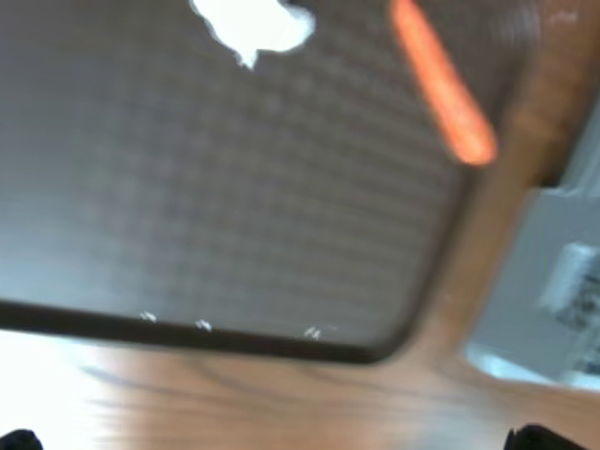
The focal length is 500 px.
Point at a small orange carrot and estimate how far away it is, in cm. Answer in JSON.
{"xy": [464, 125], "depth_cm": 35.2}
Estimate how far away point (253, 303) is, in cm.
35.6
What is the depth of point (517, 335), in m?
0.426
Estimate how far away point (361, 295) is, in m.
0.396
